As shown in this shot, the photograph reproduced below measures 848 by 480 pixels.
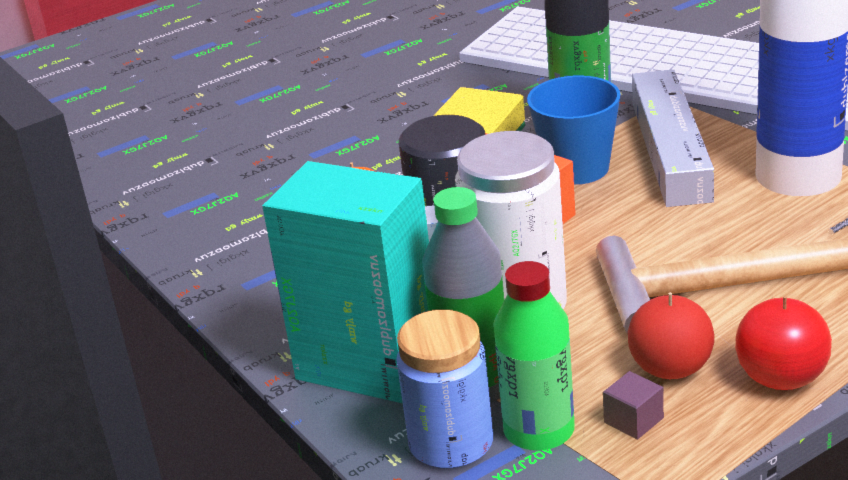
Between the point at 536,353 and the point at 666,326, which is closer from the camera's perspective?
the point at 536,353

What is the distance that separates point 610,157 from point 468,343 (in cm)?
41.9

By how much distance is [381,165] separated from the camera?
1.384m

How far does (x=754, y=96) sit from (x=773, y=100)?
0.173m

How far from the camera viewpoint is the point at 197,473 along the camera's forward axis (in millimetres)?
2465

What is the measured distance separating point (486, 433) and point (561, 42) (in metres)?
0.465

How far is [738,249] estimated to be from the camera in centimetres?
119.7

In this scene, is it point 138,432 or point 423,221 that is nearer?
point 138,432

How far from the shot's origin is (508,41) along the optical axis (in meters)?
1.554

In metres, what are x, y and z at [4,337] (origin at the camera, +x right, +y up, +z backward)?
(-0.230, -0.053, -0.775)

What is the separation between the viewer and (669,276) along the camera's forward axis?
1.136 m

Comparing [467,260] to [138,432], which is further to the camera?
[467,260]

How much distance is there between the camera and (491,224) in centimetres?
107.4

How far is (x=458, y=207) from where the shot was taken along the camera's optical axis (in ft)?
3.222

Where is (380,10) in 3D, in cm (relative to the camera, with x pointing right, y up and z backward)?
(-5.2, 27.7, -170.6)

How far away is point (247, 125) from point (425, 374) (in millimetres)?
598

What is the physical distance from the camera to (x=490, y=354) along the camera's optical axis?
1.037 m

